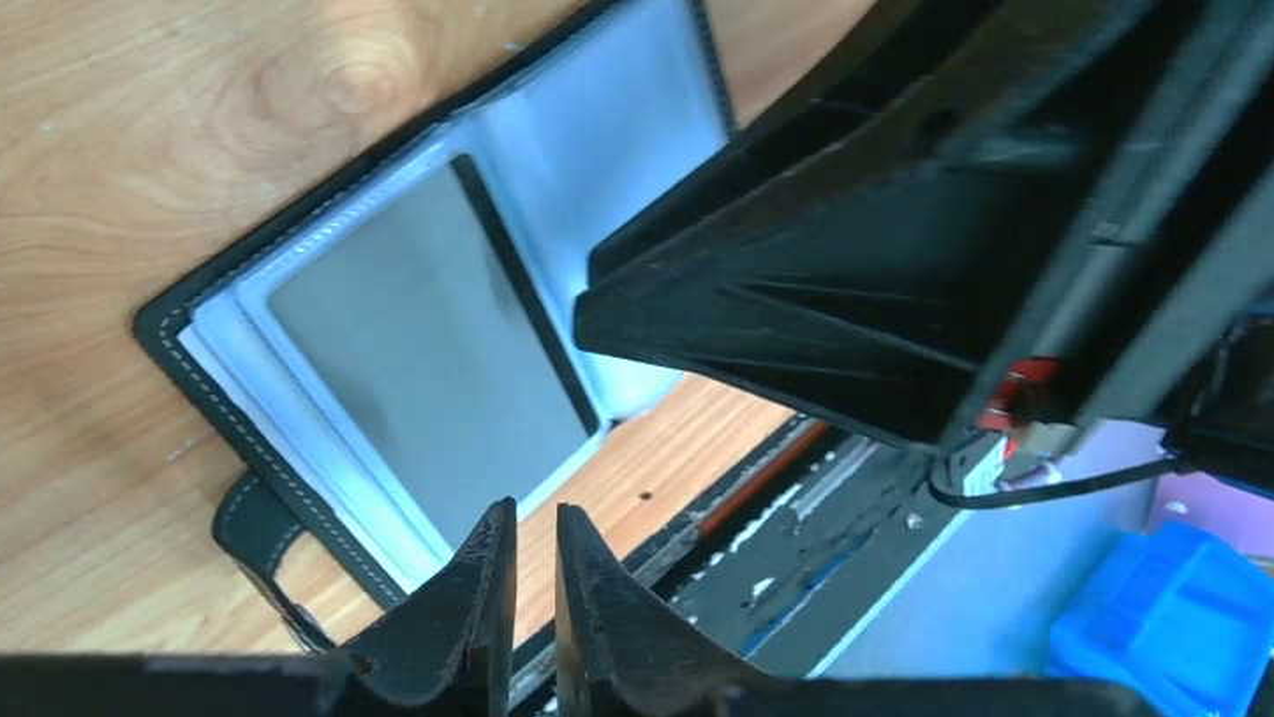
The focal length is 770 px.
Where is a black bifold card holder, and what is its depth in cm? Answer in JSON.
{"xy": [360, 342], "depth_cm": 16.3}
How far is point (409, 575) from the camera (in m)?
0.190
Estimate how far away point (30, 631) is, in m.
0.153
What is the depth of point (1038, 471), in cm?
46.3
